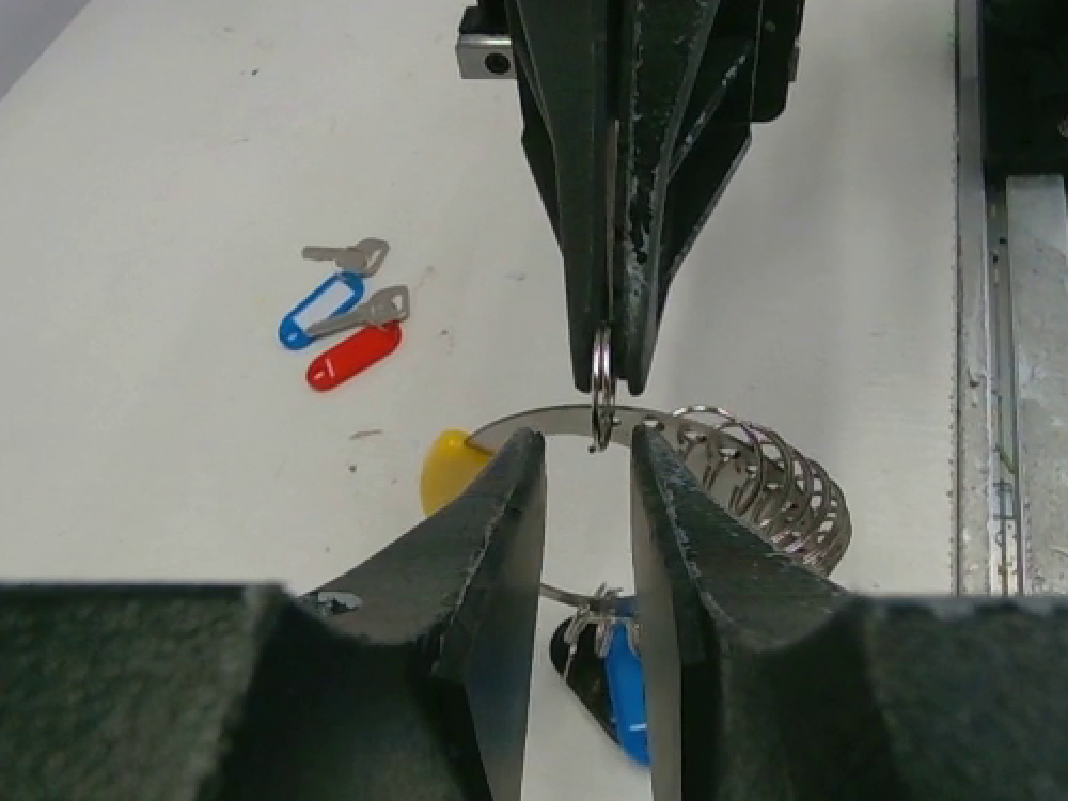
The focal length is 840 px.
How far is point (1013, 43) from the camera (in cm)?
37.7
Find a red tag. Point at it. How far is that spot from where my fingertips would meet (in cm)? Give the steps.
Where the fingertips would meet: at (590, 447), depth ≈ 14.9 cm
Red tag: at (368, 347), depth ≈ 38.6 cm
Ahead = object depth - fingertip depth = 38.6 - 14.9 = 23.7 cm
Right of the fingertips ≈ -10.2 cm
Down from the fingertips ≈ -1.7 cm
Distance = √(ahead² + right² + down²) = √(23.7² + (-10.2)² + (-1.7)²) = 25.9 cm
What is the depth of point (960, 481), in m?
0.280
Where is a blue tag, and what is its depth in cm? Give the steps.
Pixel: (340, 293)
Opposite edges: (282, 344), (359, 276)
Size in the image = √((359 - 282)² + (344 - 276)²) = 103 px
Real size ≈ 4.9 cm
Distance from the camera = focal length × real size / size in the image = 840 × 4.9 / 103 = 40.0 cm
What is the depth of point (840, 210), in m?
0.358
